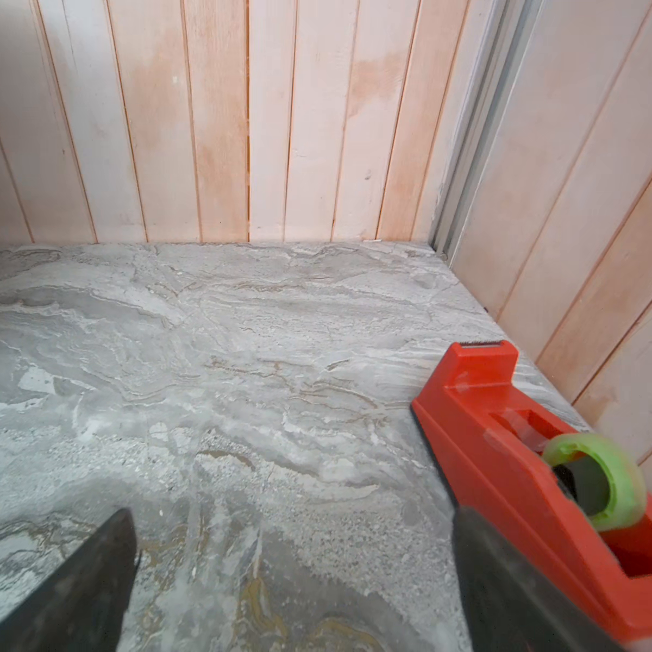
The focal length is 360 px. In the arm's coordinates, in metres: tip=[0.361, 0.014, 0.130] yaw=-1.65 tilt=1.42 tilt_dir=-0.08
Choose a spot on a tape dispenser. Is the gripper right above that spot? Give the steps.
Tape dispenser: at (524, 480)
Going straight down, the gripper lands: below the picture
Error right in the picture: about 0.115 m
Error up in the picture: about 0.051 m
Picture right, in the arm's axes = (cos(yaw), sin(yaw)) = (cos(-1.65), sin(-1.65)) = (-0.079, -0.997)
Picture up, in the arm's axes = (-sin(yaw), cos(yaw)) = (0.997, -0.079)
Move = error right * picture right + error up * picture up = 0.115 * (-0.079, -0.997) + 0.051 * (0.997, -0.079) = (0.042, -0.119) m
Goal = tip + move = (0.361, 0.014) + (0.042, -0.119) = (0.403, -0.105) m
Distance to move = sqrt(0.042^2 + (-0.119)^2) = 0.126 m
Lined up (within 0.02 m)? 0.126 >= 0.02, so no
